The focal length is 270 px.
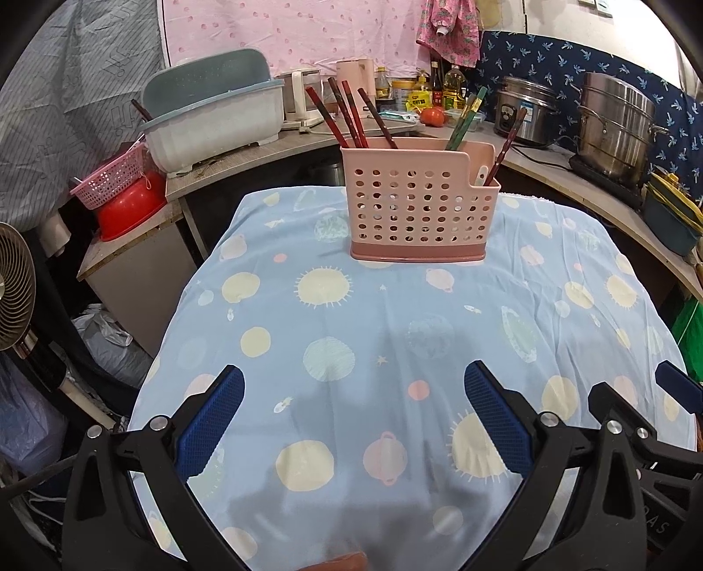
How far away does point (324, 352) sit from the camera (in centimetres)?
25.3

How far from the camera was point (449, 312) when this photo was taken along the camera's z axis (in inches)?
10.91

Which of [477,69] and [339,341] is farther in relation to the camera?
[477,69]

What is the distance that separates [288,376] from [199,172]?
587 millimetres

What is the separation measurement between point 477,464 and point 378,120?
0.364 meters

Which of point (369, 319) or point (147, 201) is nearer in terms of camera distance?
point (369, 319)

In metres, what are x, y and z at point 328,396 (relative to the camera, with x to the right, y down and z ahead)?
(-0.021, 0.096, 0.221)

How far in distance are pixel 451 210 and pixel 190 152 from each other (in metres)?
0.634

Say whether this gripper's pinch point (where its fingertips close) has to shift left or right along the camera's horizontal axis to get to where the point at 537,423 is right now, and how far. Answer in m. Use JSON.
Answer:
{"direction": "right", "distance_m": 0.058}

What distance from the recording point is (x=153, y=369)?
0.785ft

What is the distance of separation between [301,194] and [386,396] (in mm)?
393

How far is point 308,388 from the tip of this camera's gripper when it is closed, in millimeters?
118

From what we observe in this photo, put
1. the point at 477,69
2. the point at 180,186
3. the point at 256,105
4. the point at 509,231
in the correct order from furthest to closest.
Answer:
the point at 477,69 > the point at 256,105 > the point at 180,186 > the point at 509,231

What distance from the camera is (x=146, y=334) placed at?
0.667 meters

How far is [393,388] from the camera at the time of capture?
222mm

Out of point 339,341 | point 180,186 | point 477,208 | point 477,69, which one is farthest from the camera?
point 477,69

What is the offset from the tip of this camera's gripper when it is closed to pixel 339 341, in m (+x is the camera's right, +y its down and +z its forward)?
(-0.012, 0.020, 0.131)

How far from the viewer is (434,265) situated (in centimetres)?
33.3

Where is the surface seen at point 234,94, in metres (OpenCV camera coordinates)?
(-0.290, -0.469, 0.497)

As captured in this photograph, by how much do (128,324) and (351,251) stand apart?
2.434 feet

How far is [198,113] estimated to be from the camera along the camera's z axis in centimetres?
48.2

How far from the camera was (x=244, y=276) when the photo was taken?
0.340 m

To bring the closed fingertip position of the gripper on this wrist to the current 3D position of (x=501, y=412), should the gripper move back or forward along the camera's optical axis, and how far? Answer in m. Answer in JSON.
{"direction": "back", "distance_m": 0.054}

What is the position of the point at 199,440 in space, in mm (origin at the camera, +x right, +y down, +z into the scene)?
(-49, 50, 66)

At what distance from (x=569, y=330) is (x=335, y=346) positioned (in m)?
0.268

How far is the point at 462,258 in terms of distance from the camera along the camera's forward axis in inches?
13.13

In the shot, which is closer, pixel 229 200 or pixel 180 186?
pixel 180 186
